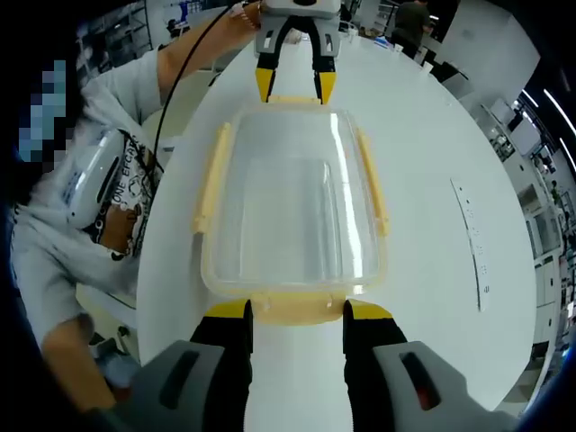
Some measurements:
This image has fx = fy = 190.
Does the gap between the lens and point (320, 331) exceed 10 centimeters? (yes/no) Yes
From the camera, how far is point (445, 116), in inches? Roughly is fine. Looks like 19 inches.
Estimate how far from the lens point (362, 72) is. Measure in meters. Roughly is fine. Estimated at 0.50 meters.
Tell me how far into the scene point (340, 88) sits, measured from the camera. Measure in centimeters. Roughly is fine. 41 centimeters from the camera.
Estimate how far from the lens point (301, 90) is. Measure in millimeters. Close to 377 millimeters.
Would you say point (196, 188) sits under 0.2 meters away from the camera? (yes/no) No
